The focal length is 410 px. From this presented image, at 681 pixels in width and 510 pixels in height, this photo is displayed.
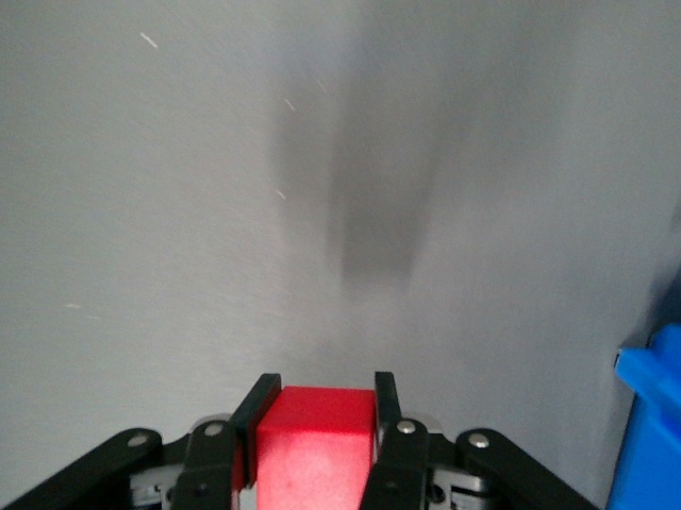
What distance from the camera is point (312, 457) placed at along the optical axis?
0.415ft

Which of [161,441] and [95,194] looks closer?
[161,441]

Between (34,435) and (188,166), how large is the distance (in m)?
0.197

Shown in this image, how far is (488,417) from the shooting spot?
0.855ft

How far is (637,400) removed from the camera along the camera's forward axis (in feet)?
0.822

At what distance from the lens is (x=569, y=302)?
239 mm

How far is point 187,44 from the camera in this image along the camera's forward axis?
193 millimetres

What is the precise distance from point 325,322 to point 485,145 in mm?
130

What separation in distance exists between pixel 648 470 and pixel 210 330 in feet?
0.871

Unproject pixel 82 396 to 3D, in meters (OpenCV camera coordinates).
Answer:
(-0.157, 0.085, 0.246)

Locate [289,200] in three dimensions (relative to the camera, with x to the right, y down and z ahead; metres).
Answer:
(-0.028, -0.030, 0.217)

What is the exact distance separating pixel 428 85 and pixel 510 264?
107mm

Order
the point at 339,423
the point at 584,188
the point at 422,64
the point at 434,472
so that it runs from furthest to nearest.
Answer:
the point at 584,188 → the point at 422,64 → the point at 339,423 → the point at 434,472

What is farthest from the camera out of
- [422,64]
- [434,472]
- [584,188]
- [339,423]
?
[584,188]

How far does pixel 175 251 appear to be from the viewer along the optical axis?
22.2 centimetres

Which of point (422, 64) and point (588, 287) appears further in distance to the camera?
point (588, 287)

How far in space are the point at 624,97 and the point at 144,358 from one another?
0.298 metres

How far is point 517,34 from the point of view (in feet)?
0.649

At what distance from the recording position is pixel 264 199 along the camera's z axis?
0.217m

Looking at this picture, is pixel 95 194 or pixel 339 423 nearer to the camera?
pixel 339 423

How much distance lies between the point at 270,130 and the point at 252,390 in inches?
5.00

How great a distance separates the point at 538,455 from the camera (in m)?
0.269

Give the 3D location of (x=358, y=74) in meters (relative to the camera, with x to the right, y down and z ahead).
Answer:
(0.007, -0.089, 0.200)
